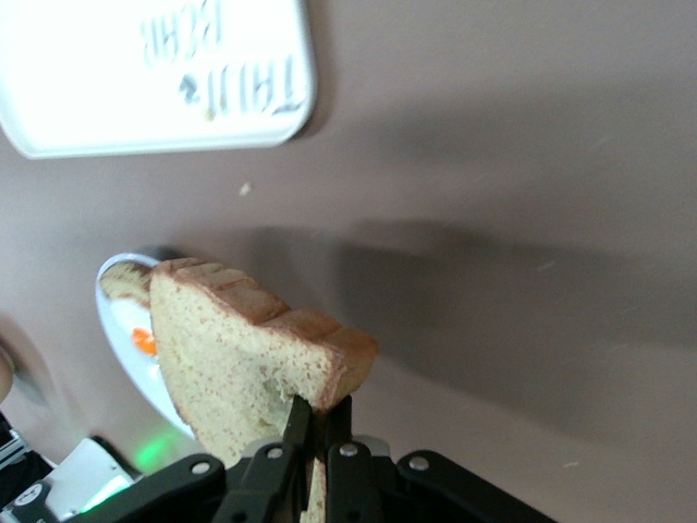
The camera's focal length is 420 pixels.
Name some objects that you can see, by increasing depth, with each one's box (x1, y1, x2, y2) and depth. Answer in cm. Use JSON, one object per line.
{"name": "white plate", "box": [0, 0, 317, 158], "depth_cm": 33.8}
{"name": "orange food piece", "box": [131, 327, 157, 356], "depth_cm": 35.8}
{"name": "white plate", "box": [95, 253, 194, 438], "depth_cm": 38.8}

